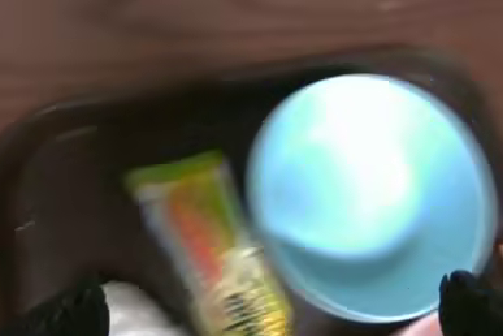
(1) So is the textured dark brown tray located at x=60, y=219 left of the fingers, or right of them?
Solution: Pretty sure it's left.
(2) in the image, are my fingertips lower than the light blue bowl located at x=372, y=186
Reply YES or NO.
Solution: YES.
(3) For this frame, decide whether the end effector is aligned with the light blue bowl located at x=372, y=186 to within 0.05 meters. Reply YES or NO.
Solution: NO
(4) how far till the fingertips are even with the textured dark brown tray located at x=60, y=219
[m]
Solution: Approximately 0.107 meters.
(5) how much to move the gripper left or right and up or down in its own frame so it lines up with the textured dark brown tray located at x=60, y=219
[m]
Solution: It's 0.106 meters left and 0.055 meters down in the gripper's frame.
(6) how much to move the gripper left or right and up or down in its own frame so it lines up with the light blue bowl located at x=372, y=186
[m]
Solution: The alignment correction needed for the light blue bowl located at x=372, y=186 in the gripper's frame is 0.063 meters right and 0.058 meters down.
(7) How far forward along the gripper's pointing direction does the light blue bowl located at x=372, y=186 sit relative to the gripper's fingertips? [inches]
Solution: About 5.7 inches, forward only.
